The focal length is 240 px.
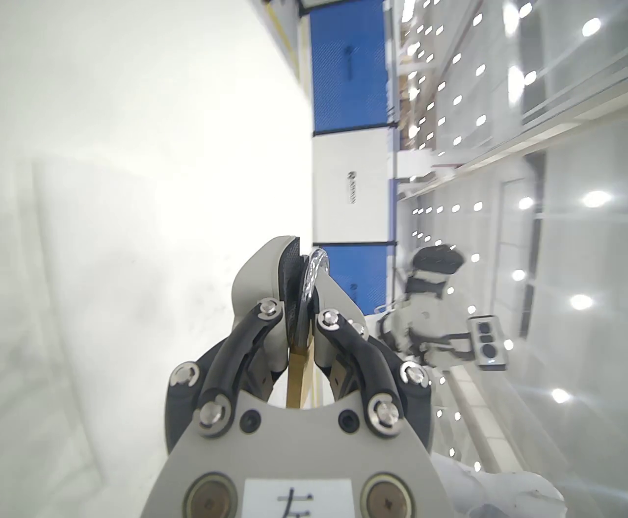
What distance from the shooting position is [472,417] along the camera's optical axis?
477.4cm

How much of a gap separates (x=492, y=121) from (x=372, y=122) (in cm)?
331.5

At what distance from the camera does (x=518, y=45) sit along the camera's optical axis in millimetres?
3435

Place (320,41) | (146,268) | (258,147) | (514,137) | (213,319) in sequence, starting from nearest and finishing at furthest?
1. (146,268)
2. (213,319)
3. (258,147)
4. (320,41)
5. (514,137)

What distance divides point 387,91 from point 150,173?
130.62 inches

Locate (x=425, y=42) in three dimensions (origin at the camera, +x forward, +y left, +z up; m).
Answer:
(4.694, -2.603, 4.673)

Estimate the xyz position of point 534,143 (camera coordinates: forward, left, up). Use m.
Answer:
(3.585, -3.805, 1.913)

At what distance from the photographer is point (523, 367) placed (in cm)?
423.6

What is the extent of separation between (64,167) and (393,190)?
10.123 ft

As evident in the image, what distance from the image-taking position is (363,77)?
2.681m

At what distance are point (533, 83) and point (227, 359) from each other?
576.0 centimetres

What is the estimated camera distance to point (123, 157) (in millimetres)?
141

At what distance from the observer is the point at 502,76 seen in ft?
12.548

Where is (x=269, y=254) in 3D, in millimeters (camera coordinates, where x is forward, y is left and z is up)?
(119, 18, 3)

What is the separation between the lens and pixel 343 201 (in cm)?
299.9

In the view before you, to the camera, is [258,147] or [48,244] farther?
[258,147]

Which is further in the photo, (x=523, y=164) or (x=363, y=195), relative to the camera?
(x=523, y=164)

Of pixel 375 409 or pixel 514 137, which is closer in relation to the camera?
pixel 375 409

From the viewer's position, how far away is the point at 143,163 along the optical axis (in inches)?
6.11

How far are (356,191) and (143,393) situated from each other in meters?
3.035

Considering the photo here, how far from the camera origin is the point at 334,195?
3.024m

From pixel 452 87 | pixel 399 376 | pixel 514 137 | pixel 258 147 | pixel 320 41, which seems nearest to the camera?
pixel 399 376

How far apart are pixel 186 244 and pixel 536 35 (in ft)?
19.425
